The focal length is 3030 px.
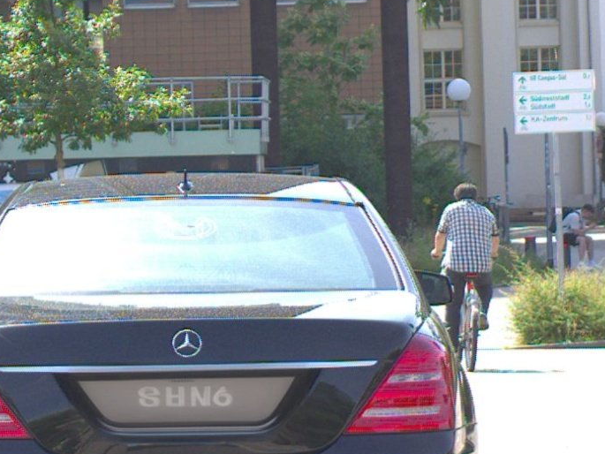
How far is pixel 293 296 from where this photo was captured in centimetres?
913

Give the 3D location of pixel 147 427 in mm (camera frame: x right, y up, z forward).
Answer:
(-448, -575, 8740)

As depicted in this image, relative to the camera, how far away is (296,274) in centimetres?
890

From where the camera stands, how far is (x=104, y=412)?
8695 mm

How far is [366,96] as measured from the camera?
64.6 meters

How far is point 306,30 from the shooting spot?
64554 millimetres

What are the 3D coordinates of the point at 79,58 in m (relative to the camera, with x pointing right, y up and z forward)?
(-2.83, 2.12, 38.33)

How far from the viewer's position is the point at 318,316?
350 inches

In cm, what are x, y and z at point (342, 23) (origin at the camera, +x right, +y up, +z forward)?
(85, 428, 6418)

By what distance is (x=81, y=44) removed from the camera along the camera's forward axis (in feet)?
126

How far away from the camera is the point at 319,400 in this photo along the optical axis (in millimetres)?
8677

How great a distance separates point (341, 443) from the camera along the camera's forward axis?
869 centimetres
